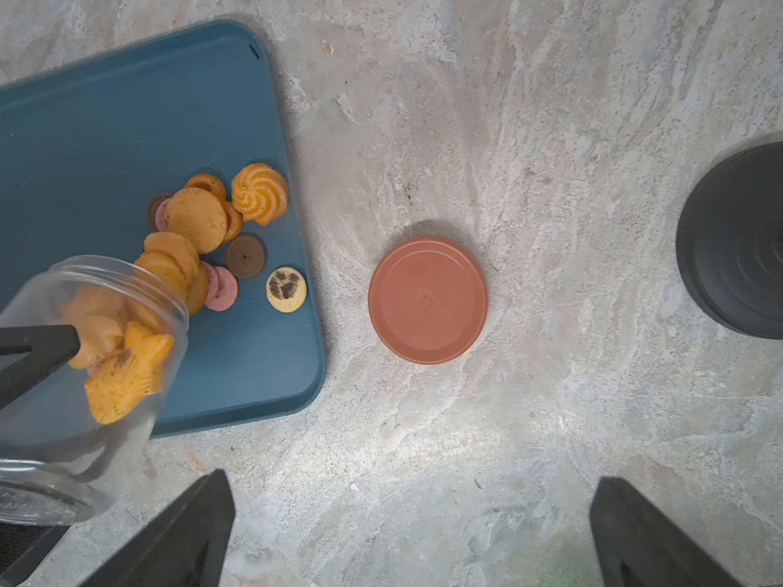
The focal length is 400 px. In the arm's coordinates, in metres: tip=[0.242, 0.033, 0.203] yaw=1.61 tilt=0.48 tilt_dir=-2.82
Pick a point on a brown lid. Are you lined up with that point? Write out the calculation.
Brown lid: pixel (428, 300)
Where the gripper would land: (450, 345)
Error right in the picture ~ -0.015 m
Error up in the picture ~ 0.030 m
Picture right, in the arm's axes = (cos(yaw), sin(yaw)) = (cos(1.61), sin(1.61)) = (-0.039, 0.999)
Picture up, in the arm's axes = (-sin(yaw), cos(yaw)) = (-0.999, -0.039)
Move = error right * picture right + error up * picture up = -0.015 * (-0.039, 0.999) + 0.030 * (-0.999, -0.039) = (-0.029, -0.016) m
Goal = tip + move = (0.242, 0.033) + (-0.029, -0.016) = (0.213, 0.017) m
Length of the move = sqrt((-0.029)**2 + (-0.016)**2) = 0.033 m
Lined up (within 0.02 m)? 0.033 >= 0.02, so no
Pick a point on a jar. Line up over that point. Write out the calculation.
Jar: pixel (62, 377)
Where the gripper would land: (450, 345)
Error right in the picture ~ -0.180 m
Error up in the picture ~ 0.001 m
Picture right, in the arm's axes = (cos(yaw), sin(yaw)) = (cos(1.61), sin(1.61)) = (-0.039, 0.999)
Picture up, in the arm's axes = (-sin(yaw), cos(yaw)) = (-0.999, -0.039)
Move = error right * picture right + error up * picture up = -0.180 * (-0.039, 0.999) + 0.001 * (-0.999, -0.039) = (0.006, -0.180) m
Goal = tip + move = (0.242, 0.033) + (0.006, -0.180) = (0.248, -0.147) m
Length of the move = sqrt(0.006**2 + (-0.180)**2) = 0.180 m
Lined up to begin with (within 0.02 m)? 0.180 >= 0.02, so no
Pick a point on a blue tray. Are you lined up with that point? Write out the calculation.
Blue tray: pixel (43, 148)
Where the gripper would land: (450, 345)
Error right in the picture ~ -0.324 m
Error up in the picture ~ 0.138 m
Picture right, in the arm's axes = (cos(yaw), sin(yaw)) = (cos(1.61), sin(1.61)) = (-0.039, 0.999)
Picture up, in the arm's axes = (-sin(yaw), cos(yaw)) = (-0.999, -0.039)
Move = error right * picture right + error up * picture up = -0.324 * (-0.039, 0.999) + 0.138 * (-0.999, -0.039) = (-0.125, -0.329) m
Goal = tip + move = (0.242, 0.033) + (-0.125, -0.329) = (0.117, -0.296) m
Length of the move = sqrt((-0.125)**2 + (-0.329)**2) = 0.352 m
Lined up (within 0.02 m)? 0.352 >= 0.02, so no
